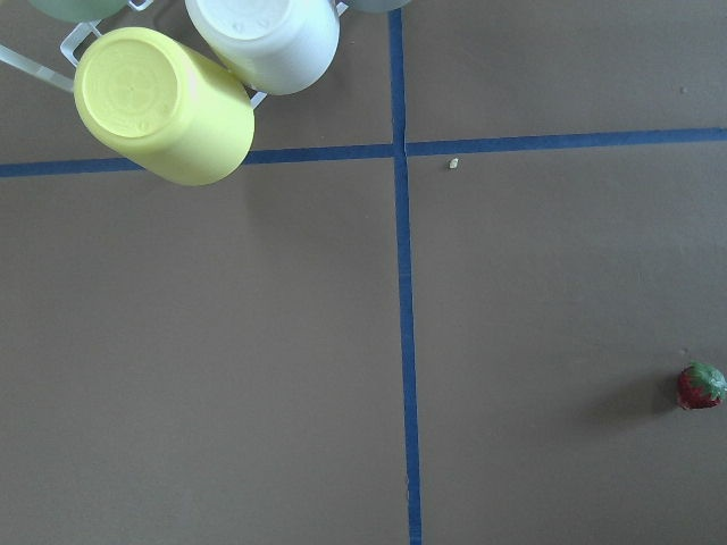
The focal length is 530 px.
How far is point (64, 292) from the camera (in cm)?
40.6
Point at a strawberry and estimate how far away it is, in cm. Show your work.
Position in the image: (702, 385)
Opposite edges: (702, 363), (702, 408)
Apparent size = 408 - 363 = 45 px
Actual size ~ 3.1 cm
Distance from the camera = focal length * actual size / apparent size = 530 * 3.1 / 45 = 36.5 cm
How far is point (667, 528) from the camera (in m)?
0.405
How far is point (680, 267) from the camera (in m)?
0.389
